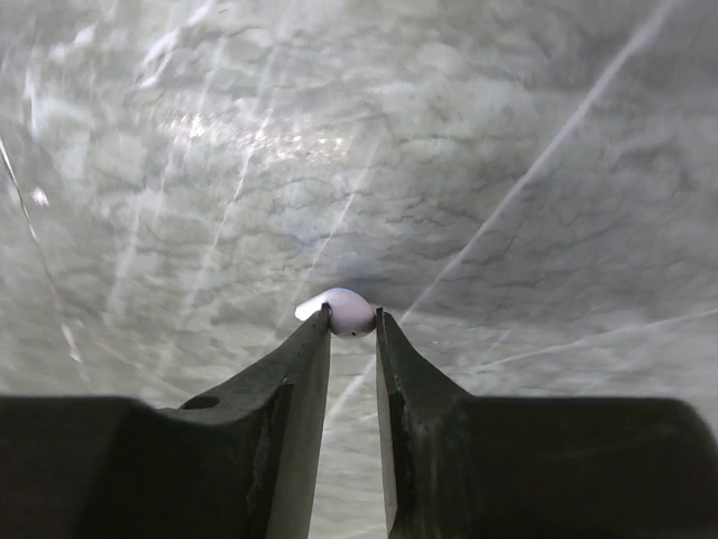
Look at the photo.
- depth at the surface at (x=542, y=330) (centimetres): 16
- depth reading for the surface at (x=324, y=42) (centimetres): 12
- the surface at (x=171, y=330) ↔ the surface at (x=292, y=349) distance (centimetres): 10
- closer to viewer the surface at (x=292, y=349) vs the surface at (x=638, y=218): surface at (x=292, y=349)
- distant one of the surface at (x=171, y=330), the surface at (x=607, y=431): surface at (x=171, y=330)
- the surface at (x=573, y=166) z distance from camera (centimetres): 13
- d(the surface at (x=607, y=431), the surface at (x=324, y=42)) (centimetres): 12
